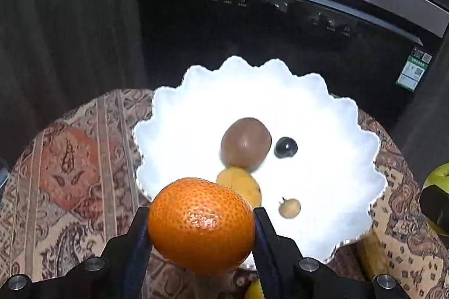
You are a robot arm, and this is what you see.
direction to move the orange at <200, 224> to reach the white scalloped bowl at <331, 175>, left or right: right
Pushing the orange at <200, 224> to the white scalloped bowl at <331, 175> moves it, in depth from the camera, farther
